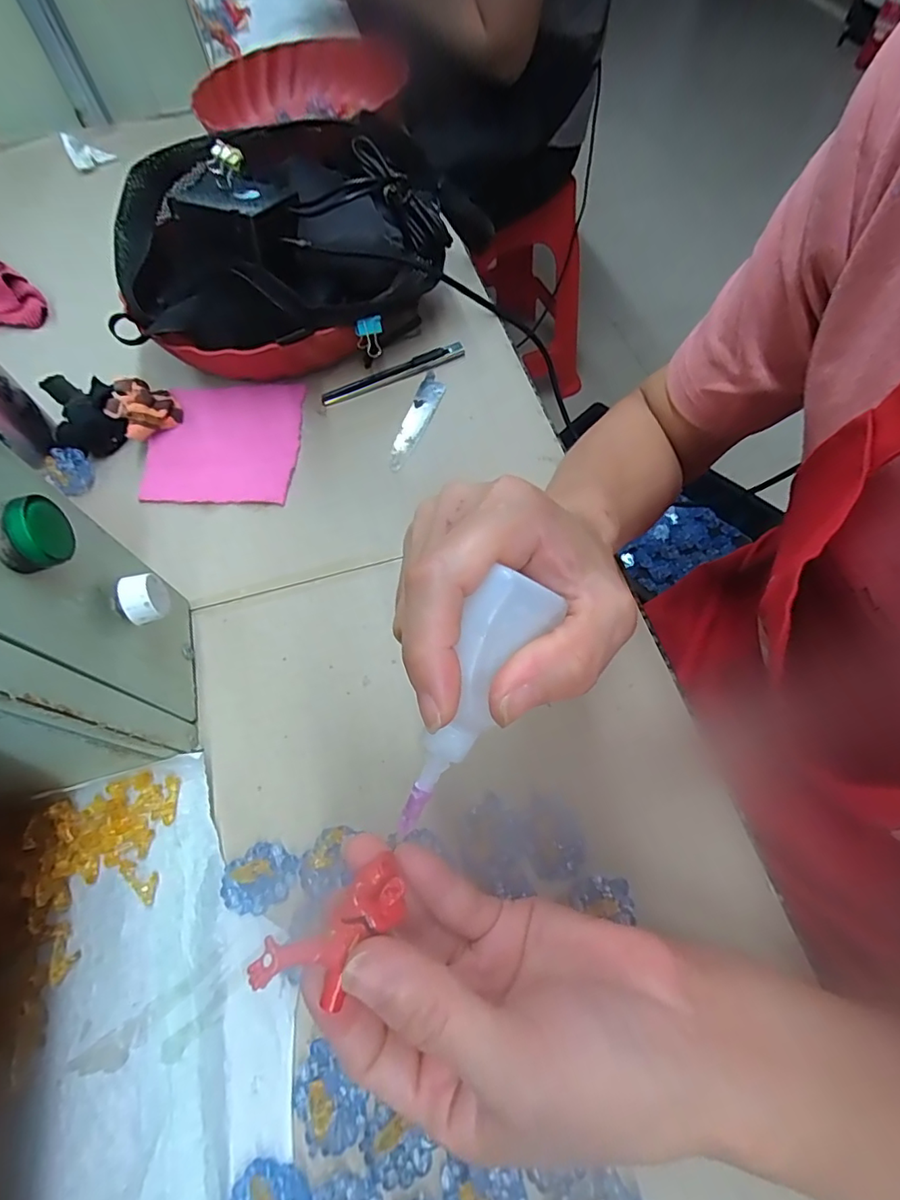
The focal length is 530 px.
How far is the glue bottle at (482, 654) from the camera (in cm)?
16.6
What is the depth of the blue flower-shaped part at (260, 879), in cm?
27.0
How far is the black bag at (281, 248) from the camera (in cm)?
42.5
